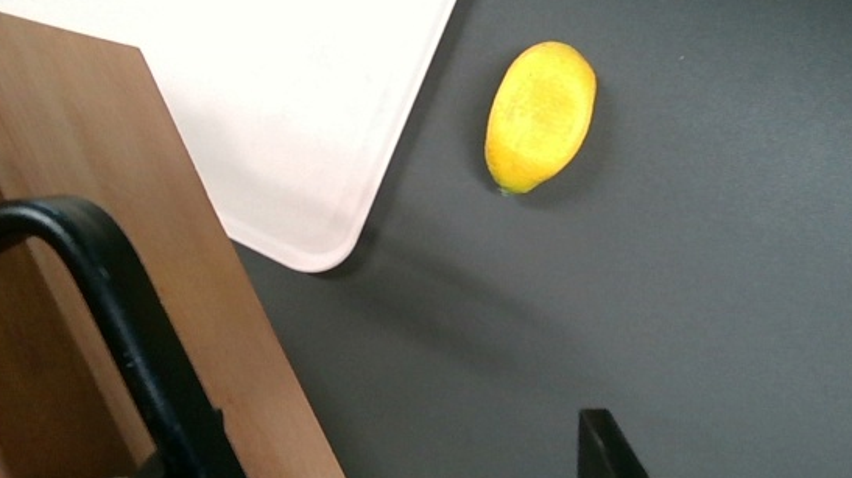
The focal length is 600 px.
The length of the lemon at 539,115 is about 8.6 cm.
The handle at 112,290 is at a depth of 11.2 cm.
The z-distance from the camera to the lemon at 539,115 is 32.1 cm.
